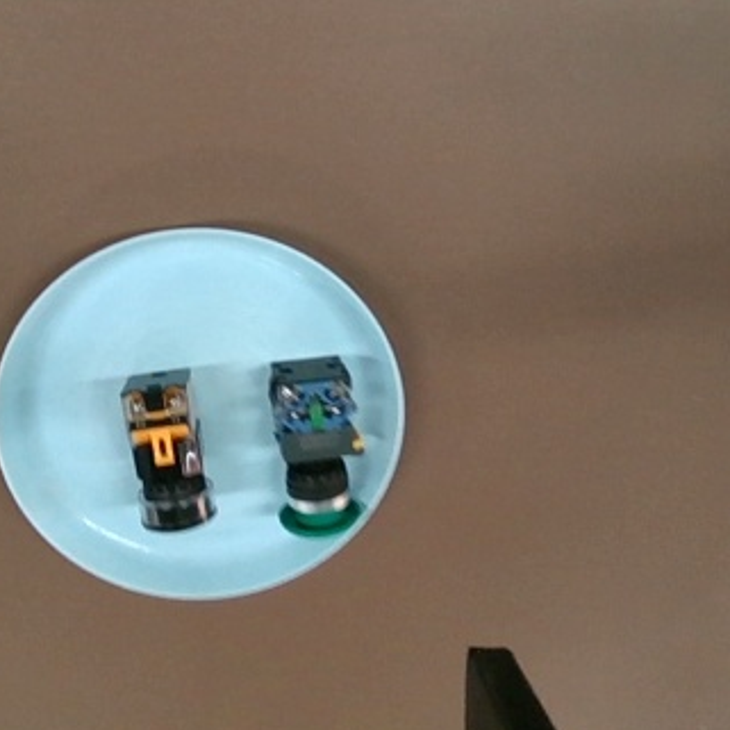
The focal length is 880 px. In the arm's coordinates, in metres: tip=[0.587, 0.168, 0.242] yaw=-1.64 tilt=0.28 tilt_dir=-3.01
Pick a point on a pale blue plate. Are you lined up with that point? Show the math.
Pale blue plate: at (221, 303)
Where the gripper would land: (209, 277)
Gap right in the image: about 0.005 m
Gap up in the image: about -0.012 m
Image right, in the arm's axes = (cos(yaw), sin(yaw)) = (cos(-1.64), sin(-1.64)) = (-0.069, -0.998)
Image up, in the arm's axes = (-sin(yaw), cos(yaw)) = (0.998, -0.069)
Move = gap right * image right + gap up * image up = 0.005 * (-0.069, -0.998) + (-0.012) * (0.998, -0.069) = (-0.012, -0.004) m
New position = tip + move = (0.587, 0.168) + (-0.012, -0.004) = (0.575, 0.164) m
Length of the move = sqrt((-0.012)^2 + (-0.004)^2) = 0.013 m
Lined up (within 0.02 m)? 0.013 < 0.02, so yes
